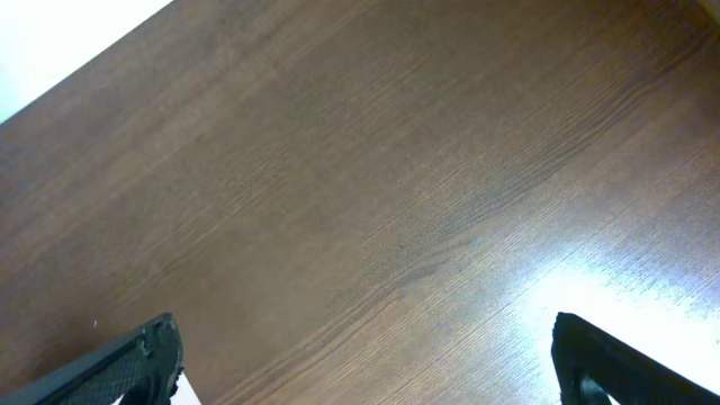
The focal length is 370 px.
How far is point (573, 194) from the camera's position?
389 millimetres

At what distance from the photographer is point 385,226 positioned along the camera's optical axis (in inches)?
15.26

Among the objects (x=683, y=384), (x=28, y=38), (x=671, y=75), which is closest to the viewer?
(x=683, y=384)

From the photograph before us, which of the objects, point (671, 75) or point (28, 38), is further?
point (671, 75)

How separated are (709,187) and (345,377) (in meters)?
0.436

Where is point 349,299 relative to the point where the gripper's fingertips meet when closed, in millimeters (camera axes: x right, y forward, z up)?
(-8, 285, -68)

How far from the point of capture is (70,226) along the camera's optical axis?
0.391 meters

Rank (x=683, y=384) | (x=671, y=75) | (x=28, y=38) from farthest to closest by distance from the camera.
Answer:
(x=671, y=75)
(x=28, y=38)
(x=683, y=384)

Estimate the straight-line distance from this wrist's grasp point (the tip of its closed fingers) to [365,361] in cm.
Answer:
30.8

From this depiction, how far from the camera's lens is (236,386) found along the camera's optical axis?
37.2 cm

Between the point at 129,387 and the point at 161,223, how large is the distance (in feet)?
1.163

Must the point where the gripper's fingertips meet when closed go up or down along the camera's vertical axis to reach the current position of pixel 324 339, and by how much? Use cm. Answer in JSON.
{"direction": "down", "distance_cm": 10.8}

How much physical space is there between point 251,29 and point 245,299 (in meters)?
0.300

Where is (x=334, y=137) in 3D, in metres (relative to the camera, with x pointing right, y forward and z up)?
(-0.024, 0.398, 0.069)

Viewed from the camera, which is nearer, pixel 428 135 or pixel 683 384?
pixel 683 384

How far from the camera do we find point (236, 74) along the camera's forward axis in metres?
0.407

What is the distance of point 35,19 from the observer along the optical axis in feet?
1.111

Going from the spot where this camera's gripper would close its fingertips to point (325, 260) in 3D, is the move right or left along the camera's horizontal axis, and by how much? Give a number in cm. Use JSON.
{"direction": "left", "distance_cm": 3.2}

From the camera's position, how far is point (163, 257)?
0.386m

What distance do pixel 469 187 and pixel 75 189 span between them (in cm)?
42.8

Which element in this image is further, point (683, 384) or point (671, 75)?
point (671, 75)

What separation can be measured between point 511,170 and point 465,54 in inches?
5.49

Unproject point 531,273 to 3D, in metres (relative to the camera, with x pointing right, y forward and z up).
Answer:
(0.183, 0.381, -0.076)

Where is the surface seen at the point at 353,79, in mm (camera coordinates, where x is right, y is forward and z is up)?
(-3, 405, 135)

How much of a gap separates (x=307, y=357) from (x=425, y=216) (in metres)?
0.191

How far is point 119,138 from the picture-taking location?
0.401 m

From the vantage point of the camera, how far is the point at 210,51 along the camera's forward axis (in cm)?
41.0
